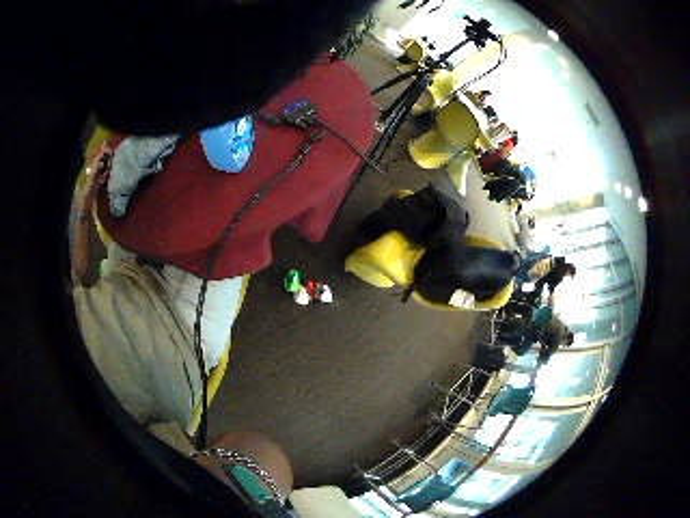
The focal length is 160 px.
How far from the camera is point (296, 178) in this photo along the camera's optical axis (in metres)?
0.274

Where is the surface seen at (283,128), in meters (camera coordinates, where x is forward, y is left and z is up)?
(0.273, 0.139, 0.253)

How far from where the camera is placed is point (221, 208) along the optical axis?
0.218m

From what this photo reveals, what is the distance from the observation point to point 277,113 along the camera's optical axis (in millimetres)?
271

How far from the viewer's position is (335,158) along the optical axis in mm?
307

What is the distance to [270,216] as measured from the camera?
0.826 feet

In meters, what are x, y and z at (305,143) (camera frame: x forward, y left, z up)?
(0.285, 0.091, 0.214)

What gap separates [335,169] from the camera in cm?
30.4

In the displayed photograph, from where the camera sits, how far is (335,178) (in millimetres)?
304

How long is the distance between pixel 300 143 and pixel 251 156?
0.101m

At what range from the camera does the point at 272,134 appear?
26.3 centimetres

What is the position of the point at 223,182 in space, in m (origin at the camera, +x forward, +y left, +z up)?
(0.223, 0.221, 0.117)

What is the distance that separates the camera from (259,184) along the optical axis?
9.72 inches
